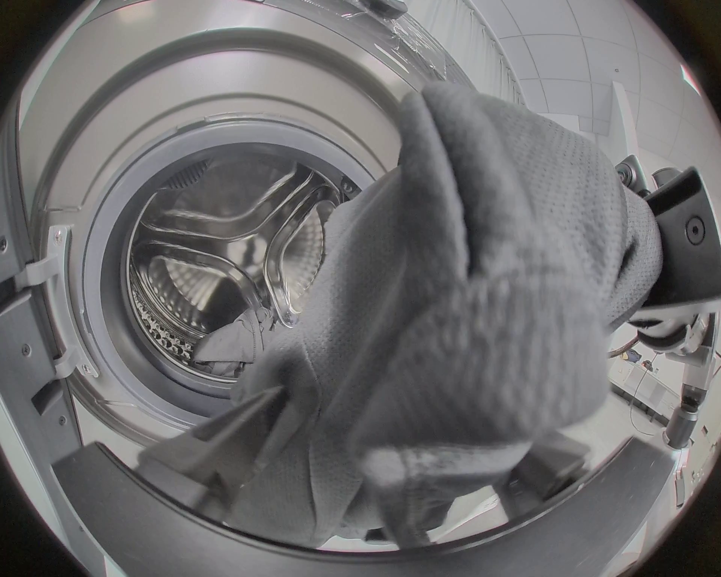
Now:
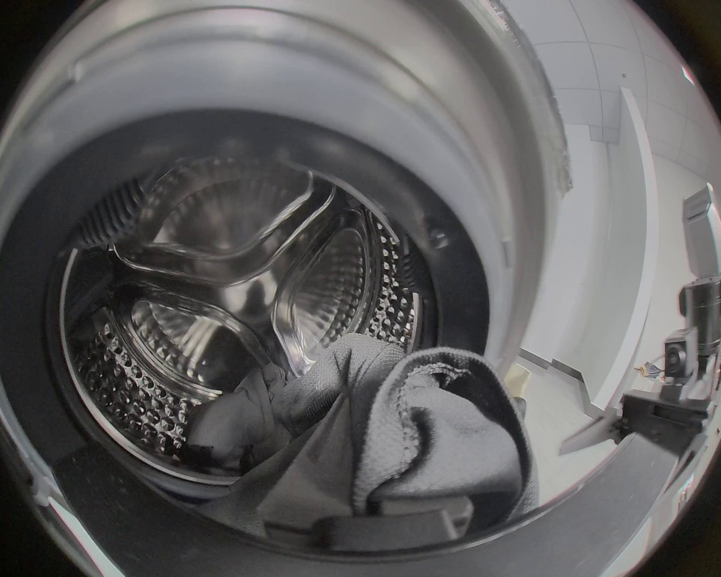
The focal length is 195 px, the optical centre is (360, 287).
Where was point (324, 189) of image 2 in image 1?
[304, 171]
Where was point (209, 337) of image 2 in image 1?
[213, 288]
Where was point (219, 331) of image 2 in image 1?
[222, 282]
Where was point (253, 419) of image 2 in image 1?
[247, 343]
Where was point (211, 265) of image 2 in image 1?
[217, 227]
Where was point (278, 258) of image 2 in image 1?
[267, 224]
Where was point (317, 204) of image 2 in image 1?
[299, 181]
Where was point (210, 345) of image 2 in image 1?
[214, 295]
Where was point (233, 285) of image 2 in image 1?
[233, 243]
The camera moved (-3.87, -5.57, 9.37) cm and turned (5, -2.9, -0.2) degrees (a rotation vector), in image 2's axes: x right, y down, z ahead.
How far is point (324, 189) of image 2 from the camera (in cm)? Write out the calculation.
Same point in image 1: (304, 171)
Lens distortion: too large to triangulate
Depth by eye: about 32.8 cm
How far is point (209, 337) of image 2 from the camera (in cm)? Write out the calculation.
Same point in image 1: (213, 288)
Lens distortion: too large to triangulate
Depth by eye: about 28.2 cm
